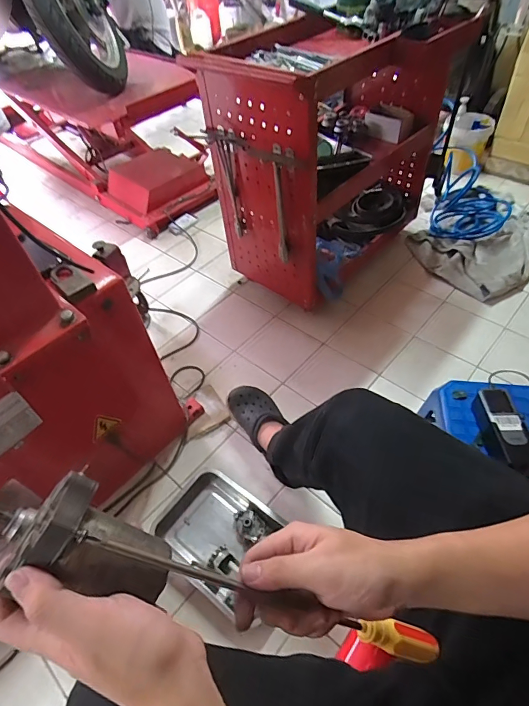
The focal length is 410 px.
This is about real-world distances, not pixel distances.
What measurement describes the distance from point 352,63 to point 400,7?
427 mm

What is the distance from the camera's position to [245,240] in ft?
4.40

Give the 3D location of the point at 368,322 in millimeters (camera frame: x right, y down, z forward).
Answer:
(365, -107, 1428)

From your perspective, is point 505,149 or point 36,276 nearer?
point 36,276

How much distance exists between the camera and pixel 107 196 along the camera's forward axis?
195.0cm

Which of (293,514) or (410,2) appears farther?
(410,2)

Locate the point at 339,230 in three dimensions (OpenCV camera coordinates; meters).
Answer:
(0.279, -0.458, 1.519)

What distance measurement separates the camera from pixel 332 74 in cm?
90.5

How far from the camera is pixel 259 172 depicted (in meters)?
1.09

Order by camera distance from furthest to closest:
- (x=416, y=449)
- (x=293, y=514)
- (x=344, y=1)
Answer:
(x=344, y=1)
(x=293, y=514)
(x=416, y=449)

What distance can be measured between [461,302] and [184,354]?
97.2cm

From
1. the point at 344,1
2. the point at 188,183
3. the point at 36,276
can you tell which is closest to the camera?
the point at 36,276

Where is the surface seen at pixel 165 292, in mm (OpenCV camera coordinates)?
(-371, -227, 1534)

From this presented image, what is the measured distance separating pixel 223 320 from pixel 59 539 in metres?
1.21

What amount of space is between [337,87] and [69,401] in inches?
42.36

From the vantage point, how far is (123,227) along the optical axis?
1896 mm

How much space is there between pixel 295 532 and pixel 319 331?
1086 millimetres

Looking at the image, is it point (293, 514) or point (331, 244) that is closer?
point (293, 514)

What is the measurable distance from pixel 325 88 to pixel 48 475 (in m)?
1.19

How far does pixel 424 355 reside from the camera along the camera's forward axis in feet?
4.17

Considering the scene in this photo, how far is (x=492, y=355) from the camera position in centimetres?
125.5

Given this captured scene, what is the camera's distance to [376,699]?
13.99 inches

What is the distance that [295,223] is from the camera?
111.8 centimetres
